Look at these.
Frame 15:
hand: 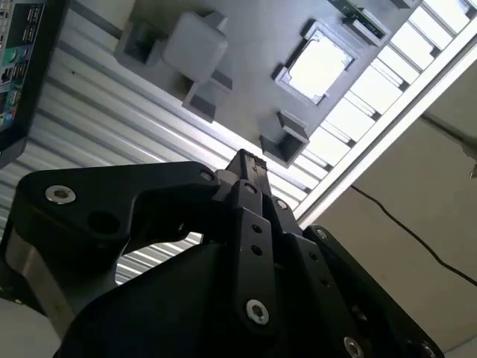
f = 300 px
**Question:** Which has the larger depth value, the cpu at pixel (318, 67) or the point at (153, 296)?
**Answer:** The cpu at pixel (318, 67) is more distant.

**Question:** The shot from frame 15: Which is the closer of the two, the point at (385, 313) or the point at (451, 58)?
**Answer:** That's the point at (385, 313).

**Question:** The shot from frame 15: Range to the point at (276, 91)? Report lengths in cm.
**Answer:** Somewhere near 30.7 centimeters.

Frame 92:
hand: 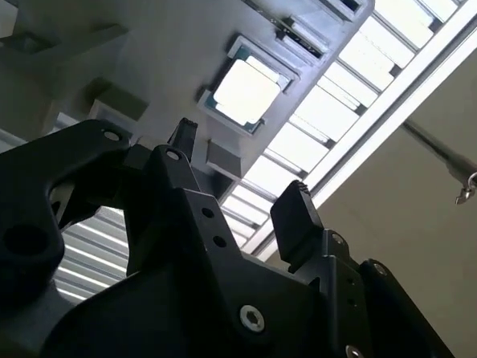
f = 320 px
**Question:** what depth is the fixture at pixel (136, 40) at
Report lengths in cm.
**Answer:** I'd say 23.8 centimeters.

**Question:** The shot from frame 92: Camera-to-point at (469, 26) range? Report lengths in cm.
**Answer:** 24.6 centimeters.

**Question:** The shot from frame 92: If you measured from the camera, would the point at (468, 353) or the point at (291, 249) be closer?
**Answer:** Looks like the point at (291, 249).

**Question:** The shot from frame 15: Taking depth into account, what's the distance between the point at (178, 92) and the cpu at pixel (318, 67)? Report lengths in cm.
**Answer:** Looks like 14.3 centimeters.

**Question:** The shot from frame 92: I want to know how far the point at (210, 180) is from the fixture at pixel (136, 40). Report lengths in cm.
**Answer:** 13.4 centimeters or so.

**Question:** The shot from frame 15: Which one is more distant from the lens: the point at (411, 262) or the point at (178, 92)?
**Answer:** The point at (411, 262), I'd say.

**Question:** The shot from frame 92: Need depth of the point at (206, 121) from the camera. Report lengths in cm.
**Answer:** It's about 27.4 centimeters away.

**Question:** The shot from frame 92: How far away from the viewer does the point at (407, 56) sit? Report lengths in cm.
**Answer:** The point at (407, 56) sits about 25.7 centimeters away.

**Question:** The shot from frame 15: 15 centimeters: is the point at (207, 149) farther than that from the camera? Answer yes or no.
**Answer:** Yes.

